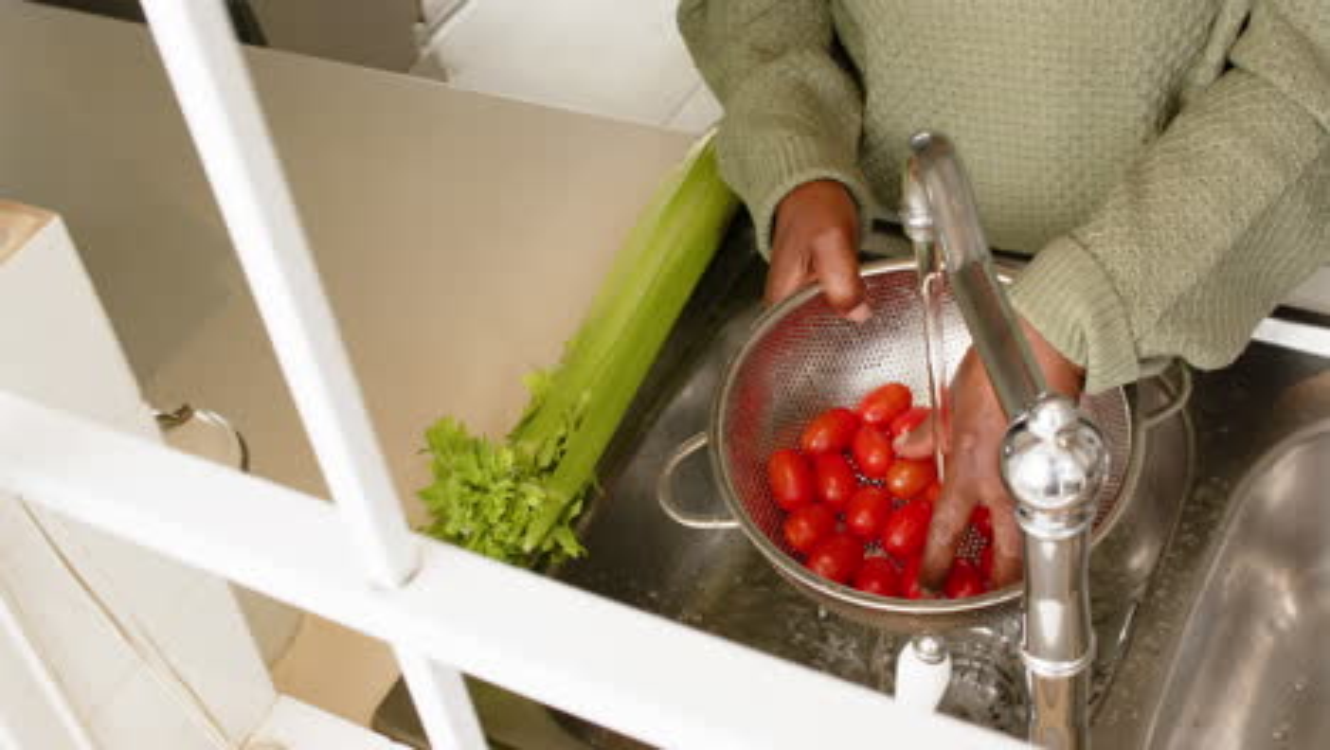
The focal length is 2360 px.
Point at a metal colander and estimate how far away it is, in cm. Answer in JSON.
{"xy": [842, 376], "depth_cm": 152.9}
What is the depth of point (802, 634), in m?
1.43
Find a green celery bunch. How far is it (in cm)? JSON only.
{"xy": [581, 387], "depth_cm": 149.4}
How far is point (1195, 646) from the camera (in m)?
1.42
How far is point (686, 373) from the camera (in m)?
1.57
